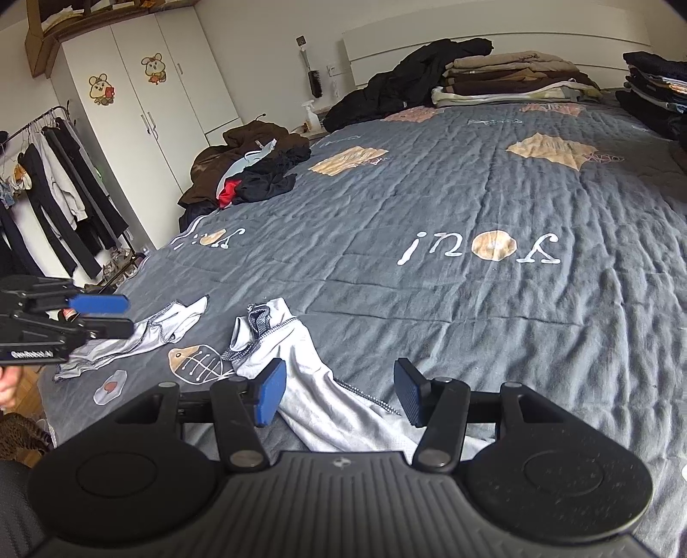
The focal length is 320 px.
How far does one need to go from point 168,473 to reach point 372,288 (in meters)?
0.333

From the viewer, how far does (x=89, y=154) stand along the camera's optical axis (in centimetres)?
143.8

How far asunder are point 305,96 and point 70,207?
1.683 meters

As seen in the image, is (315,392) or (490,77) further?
(490,77)

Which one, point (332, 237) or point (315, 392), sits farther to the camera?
point (332, 237)

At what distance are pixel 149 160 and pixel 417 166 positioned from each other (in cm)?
188.5

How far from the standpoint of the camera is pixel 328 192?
25.48 inches

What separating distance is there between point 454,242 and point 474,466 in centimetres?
36.9

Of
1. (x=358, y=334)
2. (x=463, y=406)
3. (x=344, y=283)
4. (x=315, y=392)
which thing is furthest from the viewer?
(x=344, y=283)

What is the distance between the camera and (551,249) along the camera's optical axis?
1.047ft

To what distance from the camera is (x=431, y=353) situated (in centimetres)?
27.1

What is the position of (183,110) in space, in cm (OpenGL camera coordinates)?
(-112.4, 129.2, -184.8)

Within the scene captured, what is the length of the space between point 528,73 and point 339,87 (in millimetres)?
1240

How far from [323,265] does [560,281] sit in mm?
301

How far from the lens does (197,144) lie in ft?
6.595

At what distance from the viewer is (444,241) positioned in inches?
15.57

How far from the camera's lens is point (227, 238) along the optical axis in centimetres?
64.1

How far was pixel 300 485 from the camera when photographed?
4.9 cm

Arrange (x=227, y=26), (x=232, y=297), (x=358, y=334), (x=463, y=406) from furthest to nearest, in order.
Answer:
(x=227, y=26) > (x=232, y=297) > (x=358, y=334) > (x=463, y=406)

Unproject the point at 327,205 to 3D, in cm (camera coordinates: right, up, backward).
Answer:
(-2.2, 15.8, -58.9)

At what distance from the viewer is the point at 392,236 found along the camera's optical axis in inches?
17.36

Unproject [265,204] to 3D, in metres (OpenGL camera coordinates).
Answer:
(-0.173, 0.202, -0.726)
